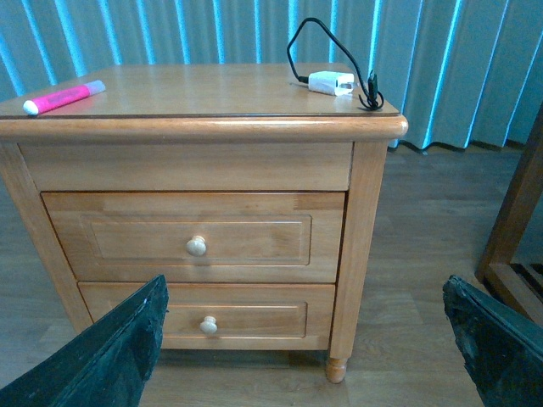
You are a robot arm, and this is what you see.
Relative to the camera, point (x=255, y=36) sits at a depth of 1.27 meters.
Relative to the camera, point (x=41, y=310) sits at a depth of 0.77 meters.
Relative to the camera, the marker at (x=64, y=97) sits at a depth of 0.39 meters.
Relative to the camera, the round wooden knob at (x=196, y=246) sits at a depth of 0.42 meters.
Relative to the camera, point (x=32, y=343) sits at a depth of 0.70 meters.
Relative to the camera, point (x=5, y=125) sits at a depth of 0.35 meters.
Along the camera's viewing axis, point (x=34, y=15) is 1.23 meters out.
